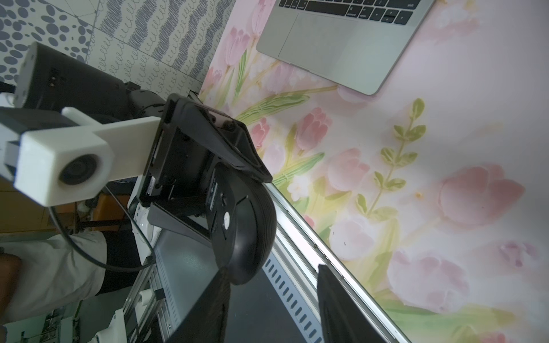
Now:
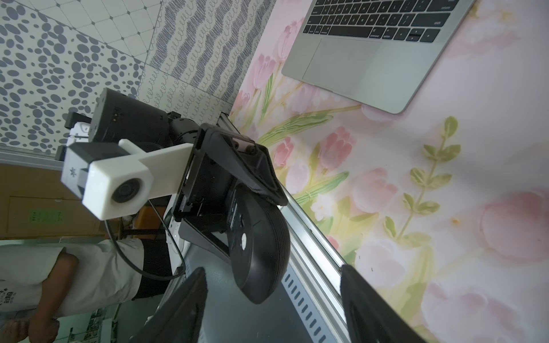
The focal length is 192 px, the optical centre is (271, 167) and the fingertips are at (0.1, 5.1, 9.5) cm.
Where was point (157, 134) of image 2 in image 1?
[112, 106]
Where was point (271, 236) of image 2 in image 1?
[257, 213]
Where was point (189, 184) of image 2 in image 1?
[158, 164]
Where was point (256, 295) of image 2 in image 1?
[239, 276]
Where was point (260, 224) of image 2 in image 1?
[244, 201]
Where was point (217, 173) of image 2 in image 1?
[191, 151]
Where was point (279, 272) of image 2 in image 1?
[265, 250]
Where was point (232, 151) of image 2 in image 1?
[210, 125]
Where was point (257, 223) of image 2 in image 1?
[241, 201]
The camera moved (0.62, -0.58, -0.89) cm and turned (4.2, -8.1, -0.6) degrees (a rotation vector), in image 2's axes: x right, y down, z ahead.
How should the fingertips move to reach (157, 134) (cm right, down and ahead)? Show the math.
Same point in image 1: (112, 106)
Lens distortion: small
Without the rotation = (112, 106) rotated by (-4.2, 8.1, 0.6) degrees = (156, 125)
Shift in y = 125 - 134 = -9 px, too small to triangulate
Depth ≈ 21.8 cm
Right of the camera ≈ -13.0 cm
Down from the camera ≈ -3.5 cm
Offset = (right, down, depth) - fingertips = (-13.0, -3.5, 21.8) - (0.1, 5.1, 9.5) = (-13.1, -8.6, 12.3) cm
Between the fingers? no
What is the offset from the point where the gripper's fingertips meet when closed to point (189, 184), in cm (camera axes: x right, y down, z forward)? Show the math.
Same point in image 1: (158, 164)
Lens distortion: small
Without the rotation = (158, 164) rotated by (-4.2, 8.1, 0.6) degrees = (192, 177)
Shift in y = 177 - 184 = -7 px, too small to triangulate
Depth ≈ 18.6 cm
Right of the camera ≈ -8.0 cm
Down from the camera ≈ 1.5 cm
Offset = (right, down, depth) - fingertips = (-8.0, 1.5, 18.6) - (0.1, 5.1, 9.5) = (-8.1, -3.6, 9.1) cm
Between the fingers? no
